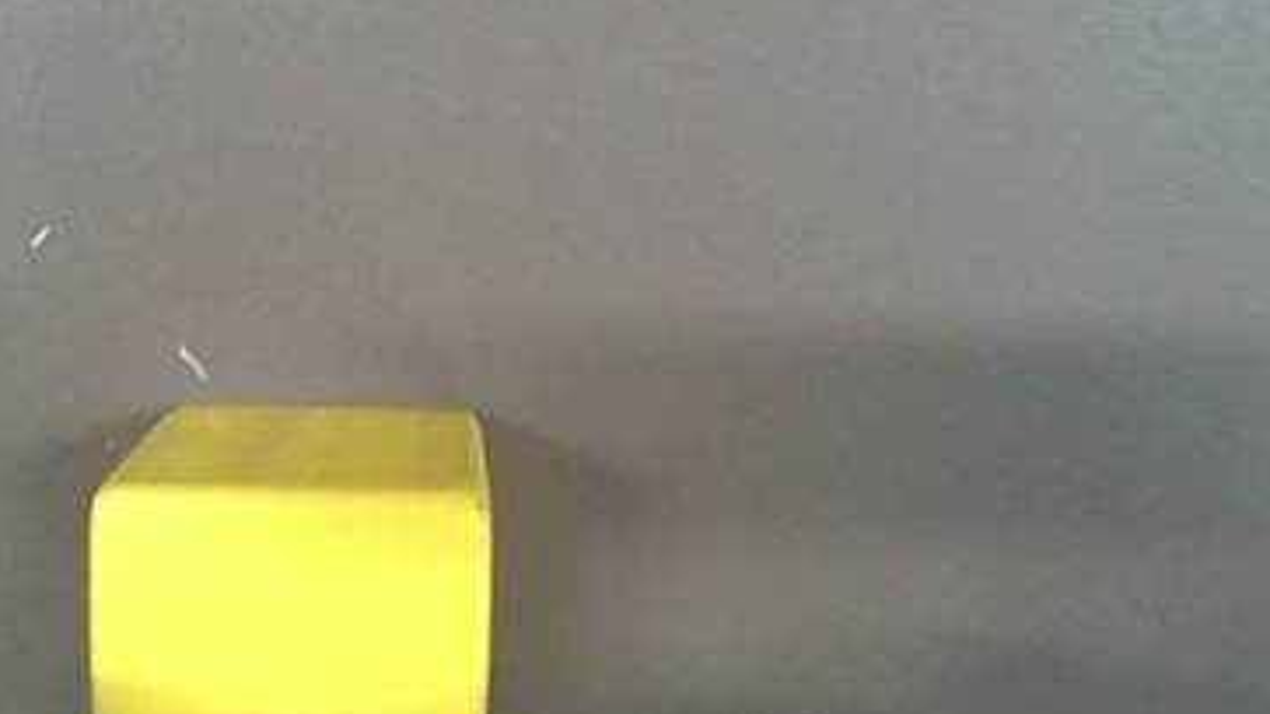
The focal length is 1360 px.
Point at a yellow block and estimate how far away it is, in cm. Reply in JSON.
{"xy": [288, 631], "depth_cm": 16.5}
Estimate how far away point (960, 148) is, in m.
0.209
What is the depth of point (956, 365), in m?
0.213
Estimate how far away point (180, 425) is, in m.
0.201
